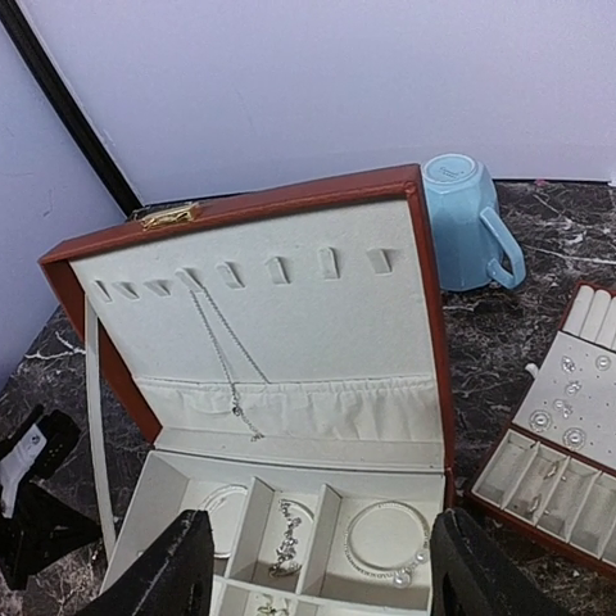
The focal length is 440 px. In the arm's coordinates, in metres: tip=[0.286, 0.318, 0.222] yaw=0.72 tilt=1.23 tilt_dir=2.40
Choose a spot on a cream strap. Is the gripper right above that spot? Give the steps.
Cream strap: pixel (91, 320)
Going straight down, the gripper lands at: (419, 602)
Gap right in the image: about -0.178 m
Gap up in the image: about 0.156 m
Image right, in the arm's axes = (cos(yaw), sin(yaw)) = (cos(0.72), sin(0.72)) = (0.752, 0.659)
Image up, in the arm's axes = (-sin(yaw), cos(yaw)) = (-0.659, 0.752)
Move = gap right * image right + gap up * image up = -0.178 * (0.752, 0.659) + 0.156 * (-0.659, 0.752) = (-0.237, 0.000) m
New position = tip + move = (0.286, 0.318) + (-0.237, 0.000) = (0.049, 0.318) m
Distance to move = sqrt((-0.237)^2 + 0.000^2) = 0.237 m
Lined up (within 0.02 m)? 0.237 >= 0.02, so no
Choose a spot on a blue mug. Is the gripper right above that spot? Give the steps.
Blue mug: pixel (474, 240)
Going straight down, the gripper lands at: (419, 602)
Gap right in the image: about 0.091 m
Gap up in the image: about 0.262 m
Image right, in the arm's axes = (cos(yaw), sin(yaw)) = (cos(0.72), sin(0.72)) = (0.752, 0.659)
Image up, in the arm's axes = (-sin(yaw), cos(yaw)) = (-0.659, 0.752)
Move = gap right * image right + gap up * image up = 0.091 * (0.752, 0.659) + 0.262 * (-0.659, 0.752) = (-0.104, 0.257) m
New position = tip + move = (0.286, 0.318) + (-0.104, 0.257) = (0.182, 0.575) m
Distance to move = sqrt((-0.104)^2 + 0.257^2) = 0.277 m
Lined up (within 0.02 m)? 0.277 >= 0.02, so no
